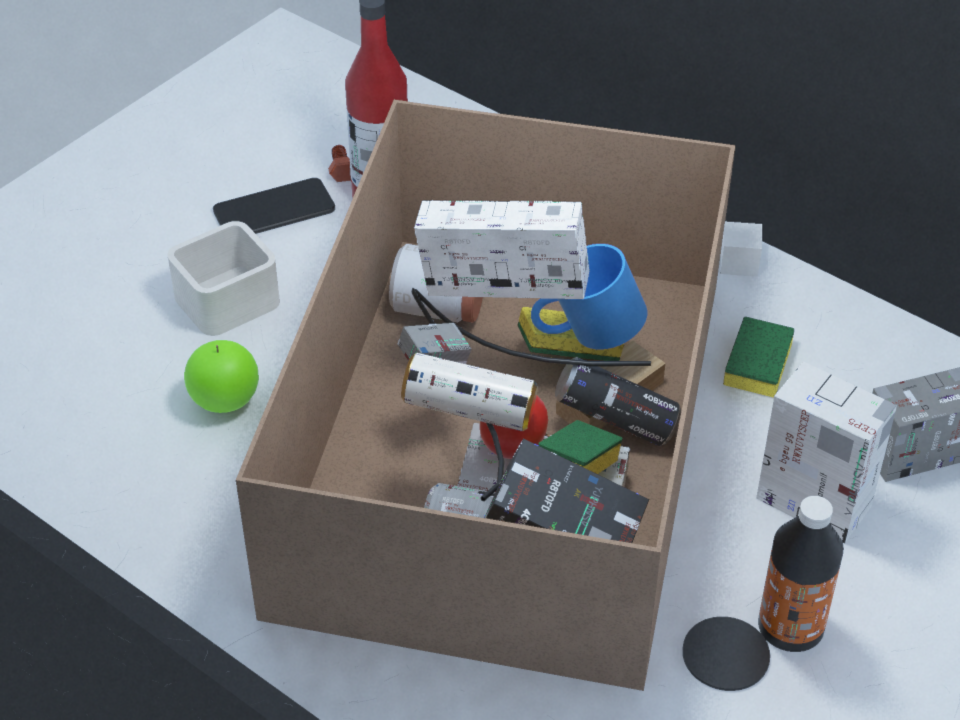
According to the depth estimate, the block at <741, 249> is 7.0 feet from the camera.
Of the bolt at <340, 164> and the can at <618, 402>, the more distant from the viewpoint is the bolt.
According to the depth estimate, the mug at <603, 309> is 6.2 feet from the camera.
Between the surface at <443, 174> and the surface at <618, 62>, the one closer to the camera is the surface at <443, 174>.
